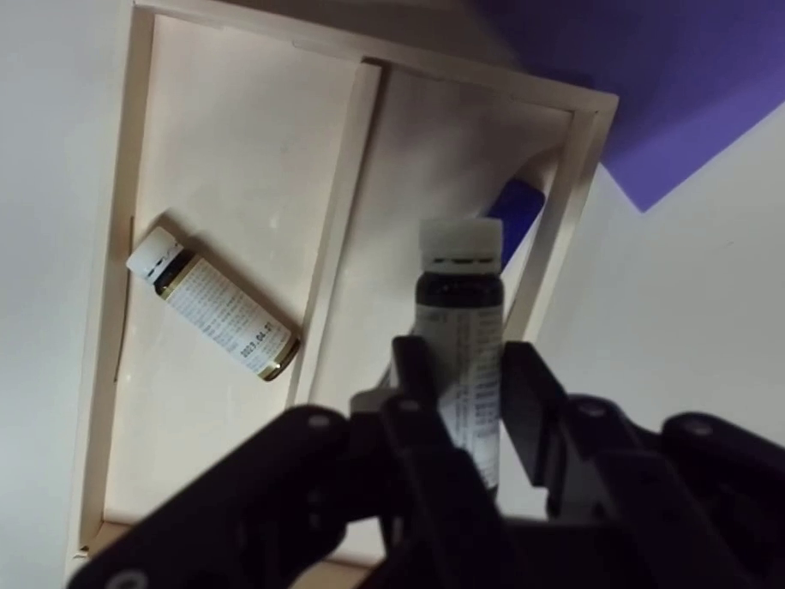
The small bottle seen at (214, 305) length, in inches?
Judging from the image, the small bottle seen at (214, 305) is about 3 in long.
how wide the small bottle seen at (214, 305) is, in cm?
The small bottle seen at (214, 305) is roughly 2 cm across.
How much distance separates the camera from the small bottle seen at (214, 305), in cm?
The range from the camera to the small bottle seen at (214, 305) is 26 cm.
